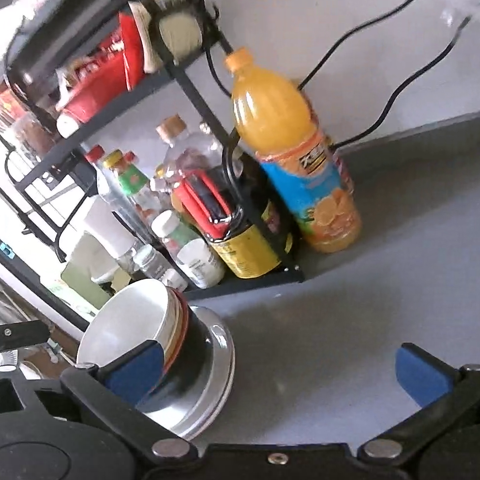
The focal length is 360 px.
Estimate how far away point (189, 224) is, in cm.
54.8
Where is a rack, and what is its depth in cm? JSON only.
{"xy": [175, 72], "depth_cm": 34.5}
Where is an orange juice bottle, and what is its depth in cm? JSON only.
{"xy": [272, 113], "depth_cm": 37.2}
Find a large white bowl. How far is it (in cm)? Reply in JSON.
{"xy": [142, 312], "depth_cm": 47.1}
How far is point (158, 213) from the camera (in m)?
0.55
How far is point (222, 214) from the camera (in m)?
0.47
